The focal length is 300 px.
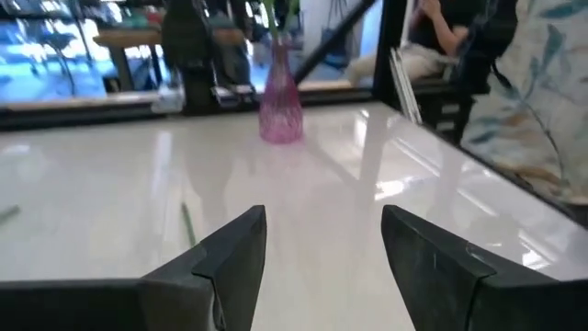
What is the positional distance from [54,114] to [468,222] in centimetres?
63.3

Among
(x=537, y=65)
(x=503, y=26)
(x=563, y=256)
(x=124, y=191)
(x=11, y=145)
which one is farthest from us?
(x=537, y=65)

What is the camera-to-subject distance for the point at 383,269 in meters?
0.25

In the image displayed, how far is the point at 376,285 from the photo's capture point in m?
0.23

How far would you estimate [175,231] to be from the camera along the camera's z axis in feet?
0.92

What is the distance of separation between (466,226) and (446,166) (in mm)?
122

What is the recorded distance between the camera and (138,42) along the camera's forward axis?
1.50 meters

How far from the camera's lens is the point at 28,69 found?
12.301 ft

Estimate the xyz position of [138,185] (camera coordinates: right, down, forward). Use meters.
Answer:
(-0.185, 0.020, 0.346)

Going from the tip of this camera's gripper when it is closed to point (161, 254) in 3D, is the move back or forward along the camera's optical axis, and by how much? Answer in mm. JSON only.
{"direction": "forward", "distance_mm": 148}

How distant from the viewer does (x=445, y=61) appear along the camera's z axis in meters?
2.05

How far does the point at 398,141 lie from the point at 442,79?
361mm

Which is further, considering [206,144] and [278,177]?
[206,144]

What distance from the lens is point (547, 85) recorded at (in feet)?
5.85

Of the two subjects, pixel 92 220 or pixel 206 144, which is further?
pixel 206 144

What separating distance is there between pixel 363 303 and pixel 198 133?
1.178 ft

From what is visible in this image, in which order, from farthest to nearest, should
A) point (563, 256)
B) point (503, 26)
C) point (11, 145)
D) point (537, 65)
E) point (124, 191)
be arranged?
1. point (537, 65)
2. point (503, 26)
3. point (11, 145)
4. point (124, 191)
5. point (563, 256)

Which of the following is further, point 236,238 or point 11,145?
point 11,145

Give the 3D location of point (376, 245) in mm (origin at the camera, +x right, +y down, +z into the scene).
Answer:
(73, 71, 274)

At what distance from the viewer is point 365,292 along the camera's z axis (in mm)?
230

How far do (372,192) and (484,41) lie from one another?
1.676 feet

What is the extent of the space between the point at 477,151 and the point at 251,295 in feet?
8.46

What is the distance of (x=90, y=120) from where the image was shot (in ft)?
1.60

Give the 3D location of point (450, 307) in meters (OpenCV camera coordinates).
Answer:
(0.034, 0.031, 0.066)

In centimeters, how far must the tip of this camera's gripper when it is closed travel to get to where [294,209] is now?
20.7

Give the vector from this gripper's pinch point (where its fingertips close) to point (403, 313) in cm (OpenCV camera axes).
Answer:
(6.8, 8.7, 10.5)

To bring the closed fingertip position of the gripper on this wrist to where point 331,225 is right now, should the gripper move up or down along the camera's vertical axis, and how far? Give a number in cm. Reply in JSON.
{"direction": "down", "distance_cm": 3.8}
